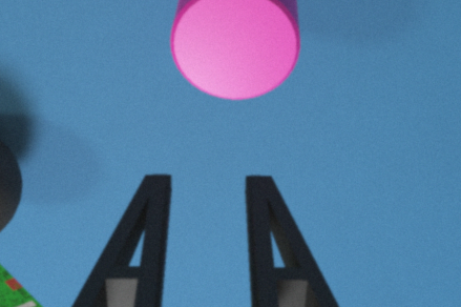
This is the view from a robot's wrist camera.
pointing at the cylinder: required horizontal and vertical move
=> Shift it 0.3 inches to the right and 0.3 inches up.
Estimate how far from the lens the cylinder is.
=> It's about 7.6 inches away.
